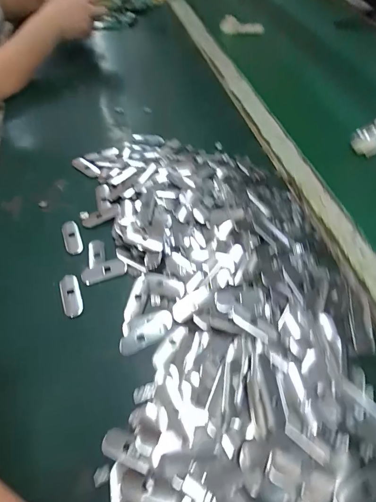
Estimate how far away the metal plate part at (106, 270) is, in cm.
39.9
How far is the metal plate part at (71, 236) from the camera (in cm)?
43.1
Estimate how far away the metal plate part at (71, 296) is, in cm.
37.6
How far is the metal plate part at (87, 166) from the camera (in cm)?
52.0
